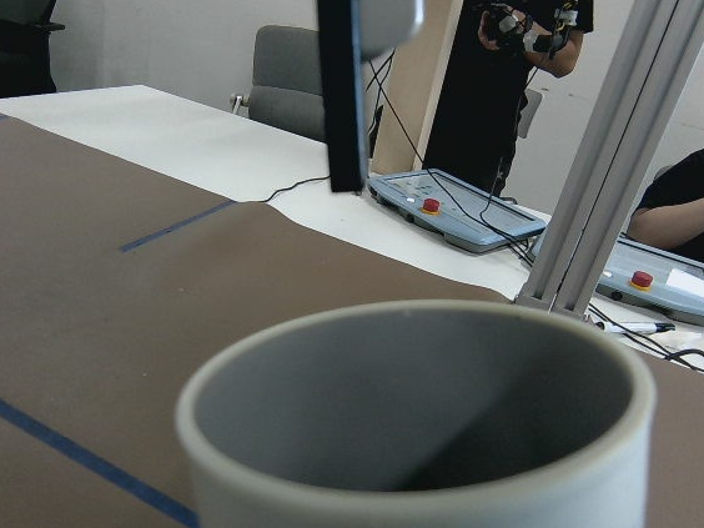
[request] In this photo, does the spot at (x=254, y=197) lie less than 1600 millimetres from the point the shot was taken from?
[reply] Yes
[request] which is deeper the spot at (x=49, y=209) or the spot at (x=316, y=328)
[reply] The spot at (x=49, y=209)
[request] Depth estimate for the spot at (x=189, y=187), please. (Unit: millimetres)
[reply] 745 millimetres
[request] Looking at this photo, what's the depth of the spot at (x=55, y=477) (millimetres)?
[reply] 326 millimetres
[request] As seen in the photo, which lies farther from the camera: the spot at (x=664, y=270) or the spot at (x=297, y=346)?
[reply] The spot at (x=664, y=270)
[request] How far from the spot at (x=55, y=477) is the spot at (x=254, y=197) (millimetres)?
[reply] 741 millimetres
